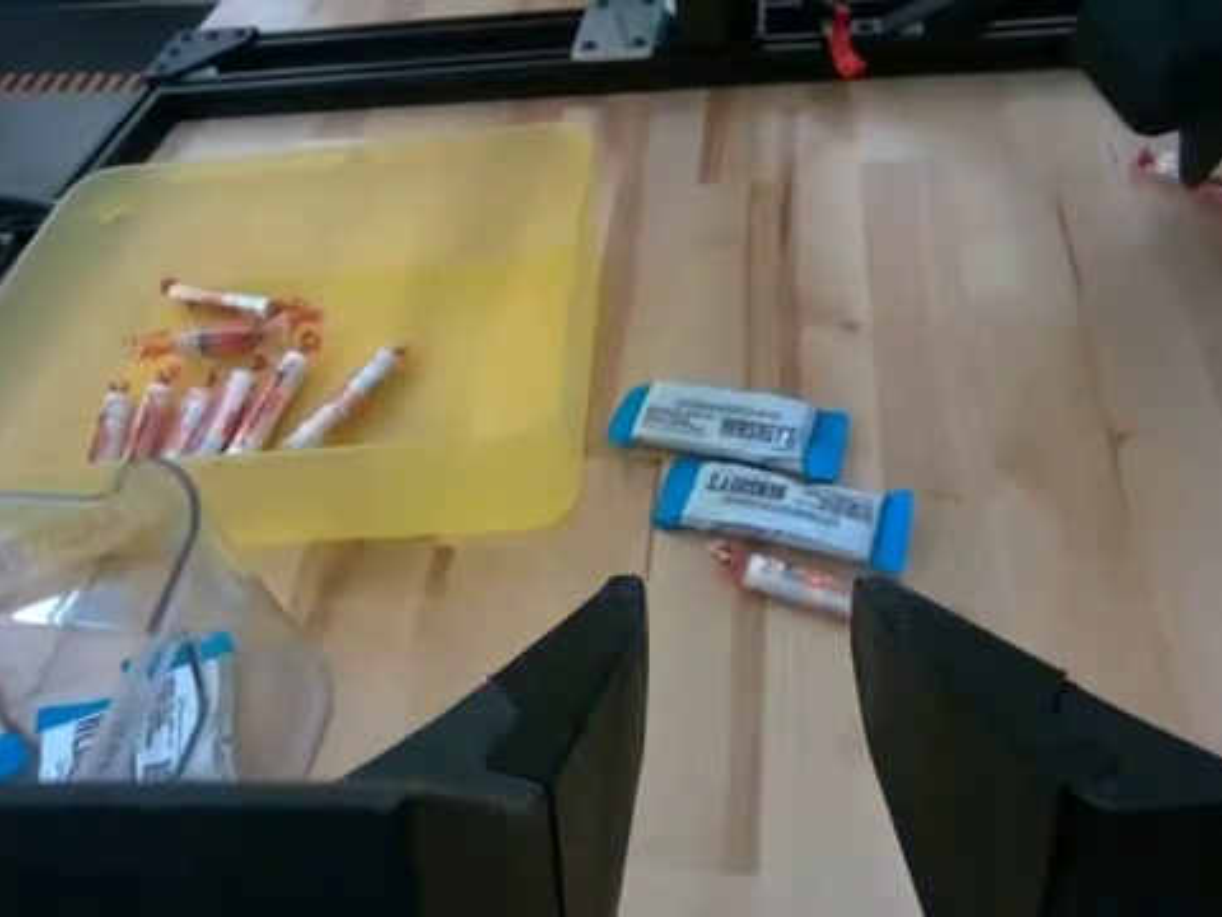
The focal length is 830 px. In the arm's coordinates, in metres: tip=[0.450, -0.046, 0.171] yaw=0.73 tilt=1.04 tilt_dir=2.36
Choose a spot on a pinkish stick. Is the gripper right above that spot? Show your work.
Pinkish stick: pixel (785, 579)
Spot straight below the gripper: (765, 900)
Error right in the picture ~ 0.013 m
Error up in the picture ~ 0.098 m
Picture right, in the arm's axes = (cos(yaw), sin(yaw)) = (cos(0.73), sin(0.73)) = (0.745, 0.667)
Picture up, in the arm's axes = (-sin(yaw), cos(yaw)) = (-0.667, 0.745)
Move = error right * picture right + error up * picture up = 0.013 * (0.745, 0.667) + 0.098 * (-0.667, 0.745) = (-0.056, 0.082) m
Goal = tip + move = (0.450, -0.046) + (-0.056, 0.082) = (0.394, 0.036) m
Length of the move = sqrt((-0.056)**2 + 0.082**2) = 0.099 m
Lined up (within 0.02 m)? 0.099 >= 0.02, so no
